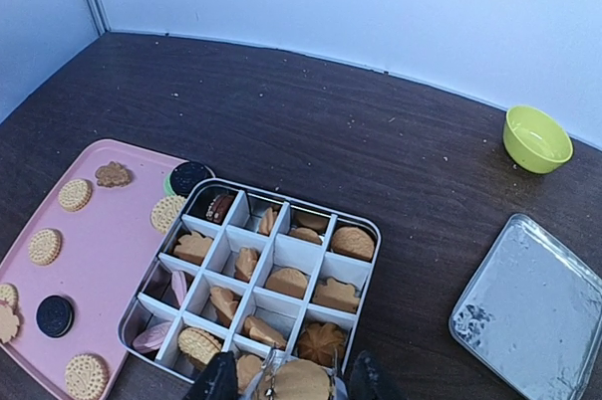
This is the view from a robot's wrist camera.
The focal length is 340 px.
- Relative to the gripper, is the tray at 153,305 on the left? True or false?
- true
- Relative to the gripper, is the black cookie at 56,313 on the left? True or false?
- true
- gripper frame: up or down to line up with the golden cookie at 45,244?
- The gripper should go down.
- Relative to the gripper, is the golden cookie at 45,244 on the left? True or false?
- true
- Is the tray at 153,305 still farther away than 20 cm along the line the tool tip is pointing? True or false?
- false
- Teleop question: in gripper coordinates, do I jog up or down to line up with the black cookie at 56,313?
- The gripper should go down.
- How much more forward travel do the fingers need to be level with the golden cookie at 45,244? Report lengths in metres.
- I'd say 0.209 m.
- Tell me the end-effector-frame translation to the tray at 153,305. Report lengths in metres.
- Move the gripper 0.113 m to the left, 0.105 m down and 0.129 m forward.
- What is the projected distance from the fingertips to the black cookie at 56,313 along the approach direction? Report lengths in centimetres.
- Roughly 13.7 cm ahead of the tips.
